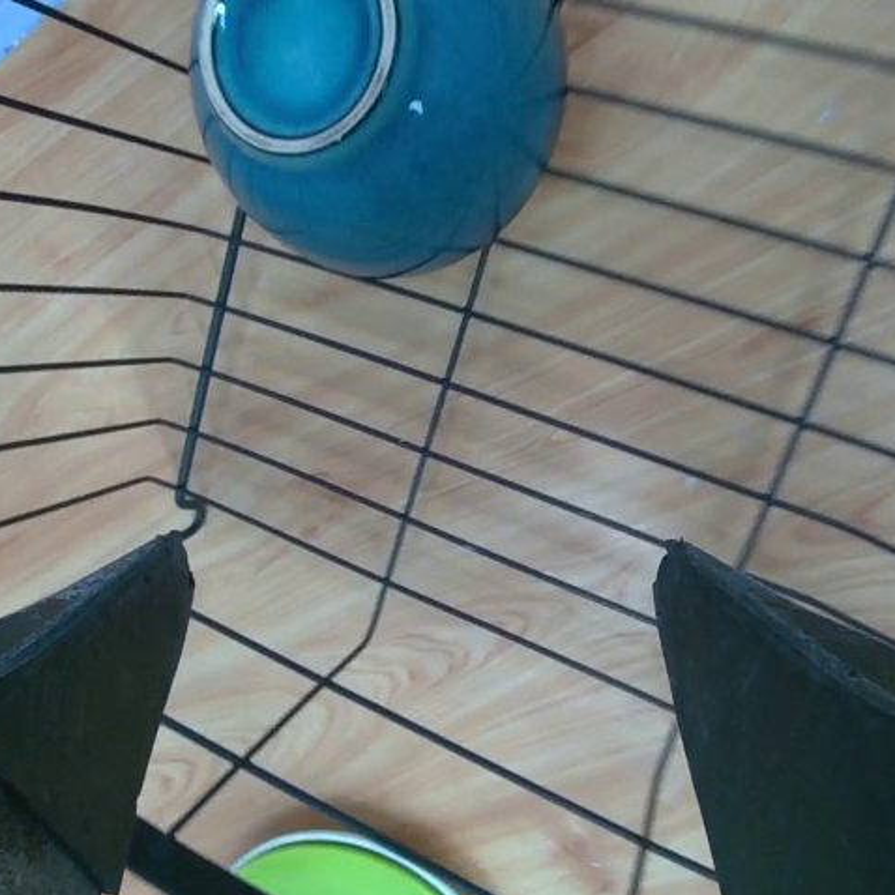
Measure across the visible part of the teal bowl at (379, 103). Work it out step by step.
Physical span ~ 10.9 cm
Edge pixels: (203, 138), (555, 138)
Apparent span = 555 - 203 = 352 px
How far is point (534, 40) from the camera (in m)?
0.235
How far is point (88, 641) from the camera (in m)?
0.103
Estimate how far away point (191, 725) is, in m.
0.381
